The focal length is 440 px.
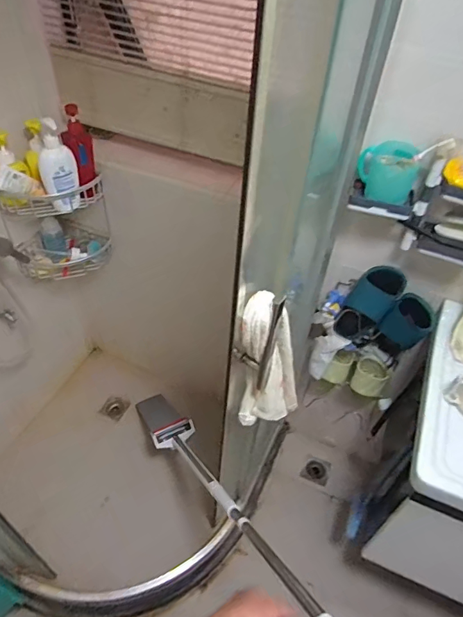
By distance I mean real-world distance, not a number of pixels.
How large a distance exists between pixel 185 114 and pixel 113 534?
128.2 centimetres

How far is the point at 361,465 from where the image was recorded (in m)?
1.649

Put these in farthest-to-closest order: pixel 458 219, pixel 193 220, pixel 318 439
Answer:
pixel 318 439 → pixel 193 220 → pixel 458 219

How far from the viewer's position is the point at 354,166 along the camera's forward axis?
0.929m

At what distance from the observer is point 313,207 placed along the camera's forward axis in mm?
975

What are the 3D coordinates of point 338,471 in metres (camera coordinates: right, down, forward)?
(0.400, 0.605, 1.645)

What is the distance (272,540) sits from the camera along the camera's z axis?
149.8cm

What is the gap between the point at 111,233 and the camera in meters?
1.402

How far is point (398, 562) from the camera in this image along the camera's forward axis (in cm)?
115.1

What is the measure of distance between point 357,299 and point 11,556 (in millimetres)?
1156

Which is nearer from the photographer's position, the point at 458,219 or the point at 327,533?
the point at 458,219

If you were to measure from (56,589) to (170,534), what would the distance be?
1.180 feet

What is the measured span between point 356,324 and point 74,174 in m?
0.843

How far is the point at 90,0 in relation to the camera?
46.73 inches

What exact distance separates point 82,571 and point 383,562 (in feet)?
2.895

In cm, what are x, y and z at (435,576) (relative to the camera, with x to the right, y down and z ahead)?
(51.1, 67.0, 110.7)

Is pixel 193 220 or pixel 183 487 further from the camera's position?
pixel 183 487

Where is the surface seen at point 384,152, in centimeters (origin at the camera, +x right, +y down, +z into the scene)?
(30.8, -31.5, 89.2)

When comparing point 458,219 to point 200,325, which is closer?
point 458,219

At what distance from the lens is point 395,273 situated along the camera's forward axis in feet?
3.374

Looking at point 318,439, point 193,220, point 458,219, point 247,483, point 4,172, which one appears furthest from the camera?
point 318,439

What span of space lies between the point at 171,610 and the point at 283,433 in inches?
26.43

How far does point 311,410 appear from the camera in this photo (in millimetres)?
1705
